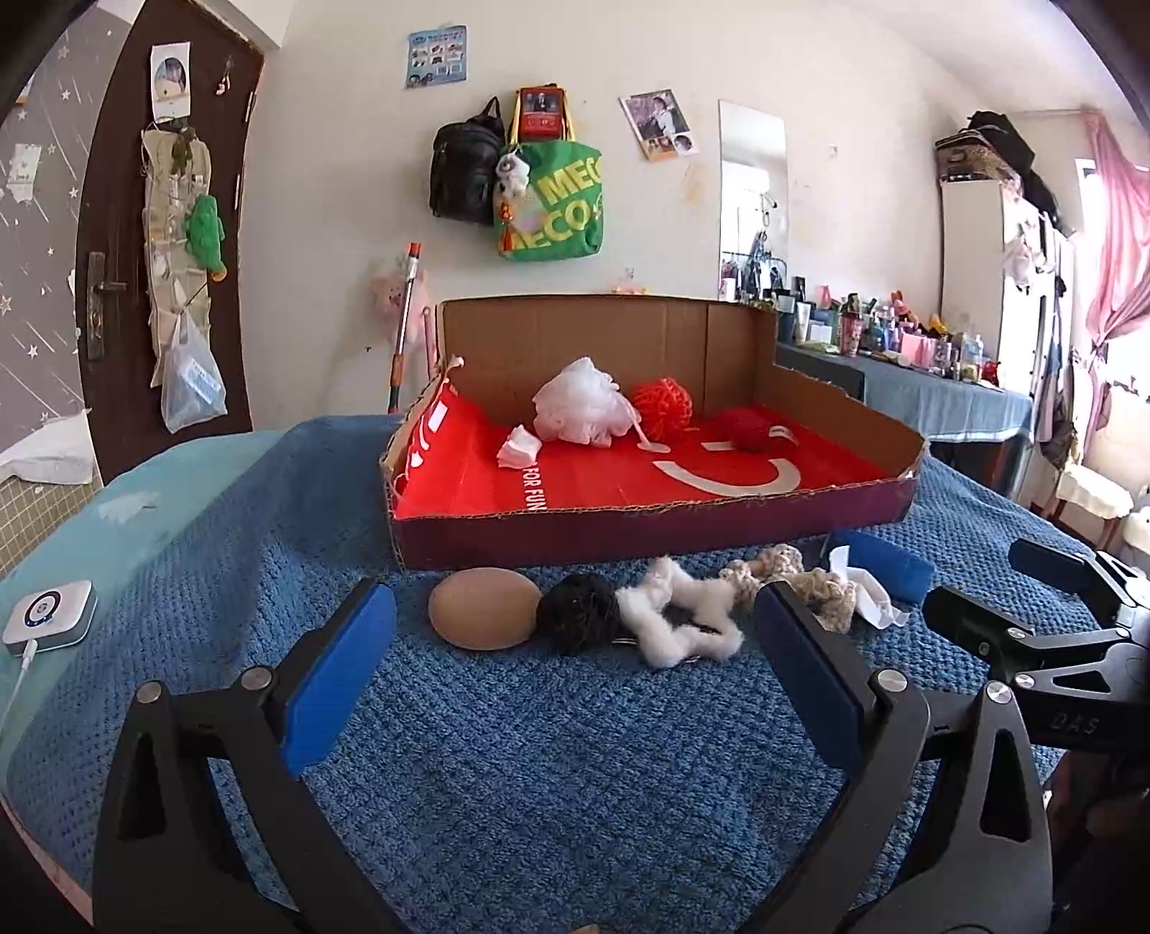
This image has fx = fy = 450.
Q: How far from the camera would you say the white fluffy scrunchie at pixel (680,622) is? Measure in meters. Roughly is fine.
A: 0.20 meters
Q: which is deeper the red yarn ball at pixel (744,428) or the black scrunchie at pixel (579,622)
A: the red yarn ball
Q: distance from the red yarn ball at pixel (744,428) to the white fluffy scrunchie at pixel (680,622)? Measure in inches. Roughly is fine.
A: 11 inches
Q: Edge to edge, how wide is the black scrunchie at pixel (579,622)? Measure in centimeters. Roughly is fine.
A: 4 centimeters
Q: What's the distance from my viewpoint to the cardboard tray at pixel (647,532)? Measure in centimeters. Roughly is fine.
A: 23 centimeters
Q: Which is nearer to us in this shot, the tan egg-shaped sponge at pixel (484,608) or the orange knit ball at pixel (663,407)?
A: the tan egg-shaped sponge
